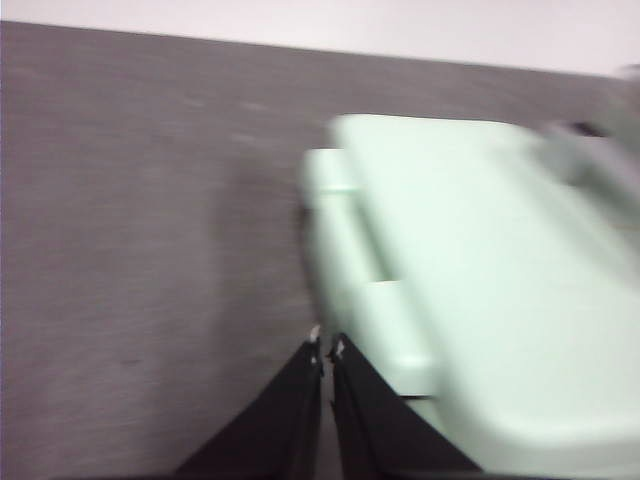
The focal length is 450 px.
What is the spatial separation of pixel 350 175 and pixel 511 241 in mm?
105

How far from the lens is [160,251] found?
325 mm

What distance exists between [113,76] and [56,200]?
0.231 m

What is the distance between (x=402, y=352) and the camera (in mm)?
194

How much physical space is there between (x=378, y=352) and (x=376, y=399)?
116 mm

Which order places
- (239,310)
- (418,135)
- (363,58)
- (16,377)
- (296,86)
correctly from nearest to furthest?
(16,377) < (239,310) < (418,135) < (296,86) < (363,58)

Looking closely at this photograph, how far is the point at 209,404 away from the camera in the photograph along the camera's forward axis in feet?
0.808

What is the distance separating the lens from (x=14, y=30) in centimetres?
57.1

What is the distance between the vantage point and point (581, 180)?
289mm

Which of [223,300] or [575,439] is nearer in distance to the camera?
[575,439]

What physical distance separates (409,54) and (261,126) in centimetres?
35.3

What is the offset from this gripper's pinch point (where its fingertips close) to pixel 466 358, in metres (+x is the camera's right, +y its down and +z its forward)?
(0.056, 0.019, 0.063)

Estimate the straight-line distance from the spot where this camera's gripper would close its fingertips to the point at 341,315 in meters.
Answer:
0.120

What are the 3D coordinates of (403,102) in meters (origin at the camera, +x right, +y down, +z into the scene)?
(0.098, -0.178, 0.586)

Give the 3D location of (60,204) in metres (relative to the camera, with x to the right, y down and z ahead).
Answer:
(-0.202, -0.027, 0.345)

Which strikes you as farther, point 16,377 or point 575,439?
point 16,377

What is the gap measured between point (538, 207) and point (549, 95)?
498 mm

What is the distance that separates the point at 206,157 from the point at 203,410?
0.251 m

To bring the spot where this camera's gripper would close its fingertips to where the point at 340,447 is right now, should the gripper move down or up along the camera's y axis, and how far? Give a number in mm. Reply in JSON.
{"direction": "down", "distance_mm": 21}

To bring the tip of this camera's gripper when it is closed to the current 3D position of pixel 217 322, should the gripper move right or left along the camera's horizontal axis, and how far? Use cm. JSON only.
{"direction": "left", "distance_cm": 7.1}

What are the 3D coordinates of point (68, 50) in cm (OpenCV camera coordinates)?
(-31.2, -22.9, 54.9)

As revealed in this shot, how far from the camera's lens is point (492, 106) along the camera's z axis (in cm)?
61.8

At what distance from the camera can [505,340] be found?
0.195 m

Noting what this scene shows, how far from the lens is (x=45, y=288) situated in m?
0.286

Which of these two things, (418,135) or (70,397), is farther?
(418,135)

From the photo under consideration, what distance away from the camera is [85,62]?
53.2 centimetres

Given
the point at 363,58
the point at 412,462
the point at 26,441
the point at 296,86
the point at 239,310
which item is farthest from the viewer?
the point at 363,58
